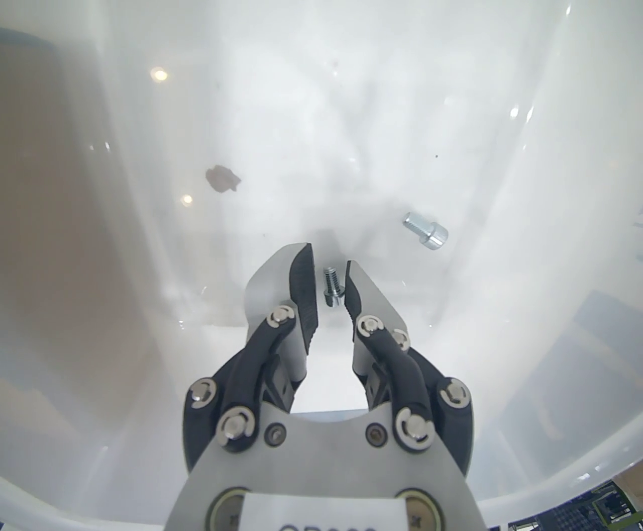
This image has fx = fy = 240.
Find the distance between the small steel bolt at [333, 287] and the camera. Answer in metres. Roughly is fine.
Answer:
It's about 0.14 m away.
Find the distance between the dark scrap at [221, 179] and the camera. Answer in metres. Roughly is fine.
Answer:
It's about 0.11 m away.
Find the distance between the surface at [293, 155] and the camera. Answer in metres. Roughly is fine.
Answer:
It's about 0.10 m away.
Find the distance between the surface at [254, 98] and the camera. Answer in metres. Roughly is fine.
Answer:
It's about 0.09 m away.
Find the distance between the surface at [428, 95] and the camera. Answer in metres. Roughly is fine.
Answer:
It's about 0.10 m away.
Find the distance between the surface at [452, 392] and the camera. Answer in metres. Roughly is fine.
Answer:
It's about 0.07 m away.
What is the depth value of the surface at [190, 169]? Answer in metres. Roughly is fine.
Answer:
The surface at [190, 169] sits about 0.10 m away.
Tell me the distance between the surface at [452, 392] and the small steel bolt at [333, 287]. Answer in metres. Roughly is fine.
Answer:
Approximately 0.08 m.
